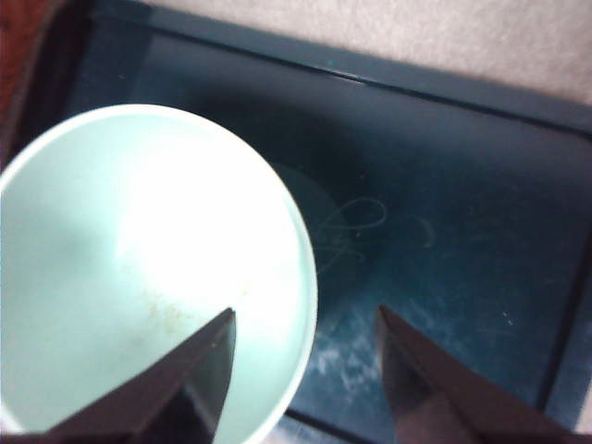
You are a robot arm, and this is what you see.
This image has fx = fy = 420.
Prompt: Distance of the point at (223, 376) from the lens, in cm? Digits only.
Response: 10.9

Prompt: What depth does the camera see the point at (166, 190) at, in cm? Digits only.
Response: 17.5

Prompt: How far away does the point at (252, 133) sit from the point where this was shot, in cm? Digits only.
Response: 18.2

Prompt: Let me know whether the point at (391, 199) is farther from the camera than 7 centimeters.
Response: Yes

